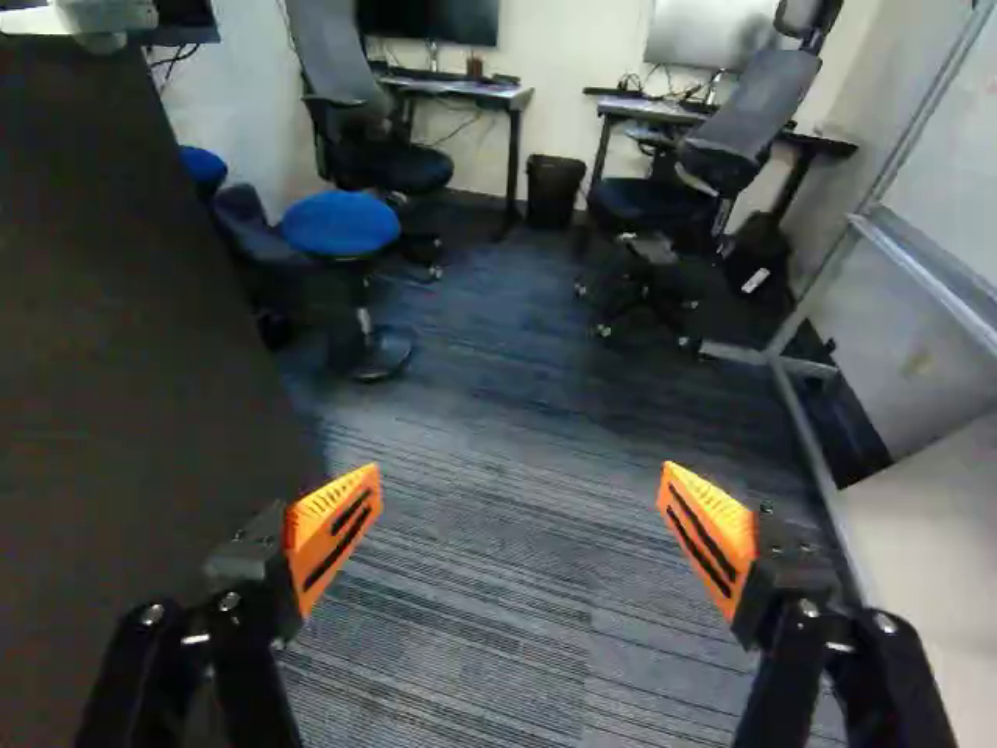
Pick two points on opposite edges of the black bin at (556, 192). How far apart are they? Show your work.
Actual size ≈ 31.8 cm
Endpoints: (528, 192), (577, 192)
Apparent size = 577 − 528 = 49 px
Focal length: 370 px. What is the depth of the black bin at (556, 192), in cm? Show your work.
Depth = focal length × actual size / apparent size = 370 × 31.8 / 49 = 240.1 cm
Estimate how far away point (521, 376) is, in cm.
146.0
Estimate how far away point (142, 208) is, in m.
0.452
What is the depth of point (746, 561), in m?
0.116
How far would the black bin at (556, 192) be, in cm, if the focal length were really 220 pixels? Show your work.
Depth = focal length × actual size / apparent size = 220 × 31.8 / 49 = 142.8 cm
